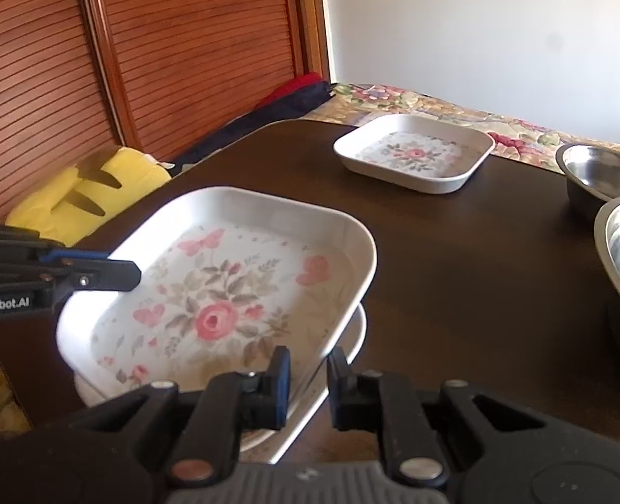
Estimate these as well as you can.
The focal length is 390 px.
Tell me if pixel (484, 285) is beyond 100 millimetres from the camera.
yes
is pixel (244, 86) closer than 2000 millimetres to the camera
yes
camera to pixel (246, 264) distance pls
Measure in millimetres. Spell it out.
one hundred eighty-one millimetres
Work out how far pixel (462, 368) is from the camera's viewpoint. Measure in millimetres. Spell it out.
one hundred eighty-seven millimetres
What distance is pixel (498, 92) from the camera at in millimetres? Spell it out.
one thousand six hundred ninety-five millimetres
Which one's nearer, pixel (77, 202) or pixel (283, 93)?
pixel (77, 202)
